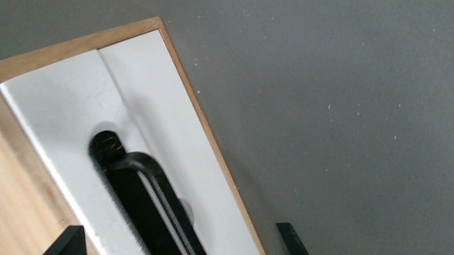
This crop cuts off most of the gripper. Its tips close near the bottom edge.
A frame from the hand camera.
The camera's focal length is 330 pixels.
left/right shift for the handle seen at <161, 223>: left 0.018 m
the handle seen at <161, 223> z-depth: 0.226 m
